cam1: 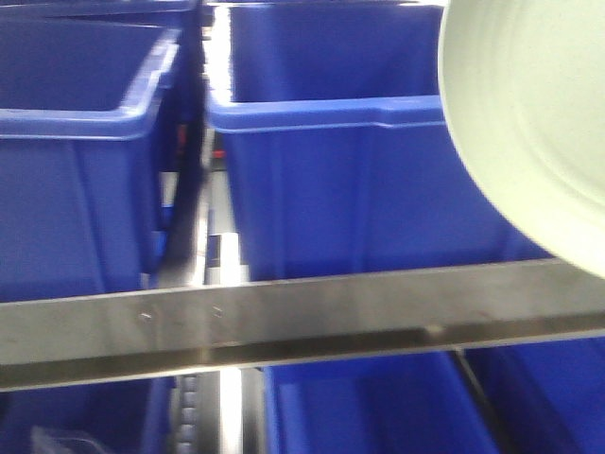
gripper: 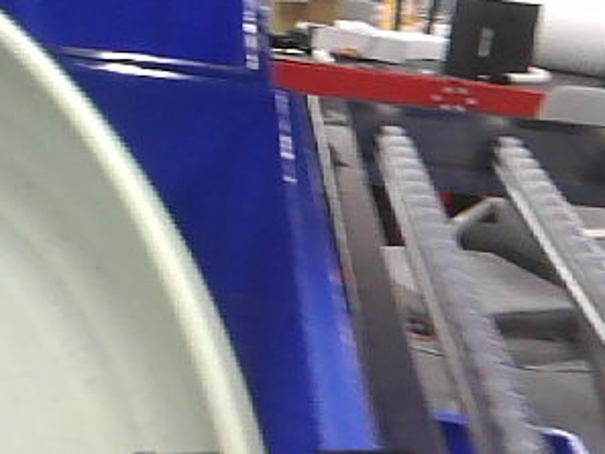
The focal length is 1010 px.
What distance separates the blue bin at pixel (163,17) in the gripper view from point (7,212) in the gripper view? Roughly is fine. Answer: Roughly 102 cm
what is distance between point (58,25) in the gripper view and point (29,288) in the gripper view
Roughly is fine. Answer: Roughly 103 cm
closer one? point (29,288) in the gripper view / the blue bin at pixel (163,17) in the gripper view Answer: Point (29,288) in the gripper view
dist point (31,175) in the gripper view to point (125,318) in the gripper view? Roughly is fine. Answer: Roughly 3 cm
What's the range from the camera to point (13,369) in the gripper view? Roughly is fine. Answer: Roughly 17 cm
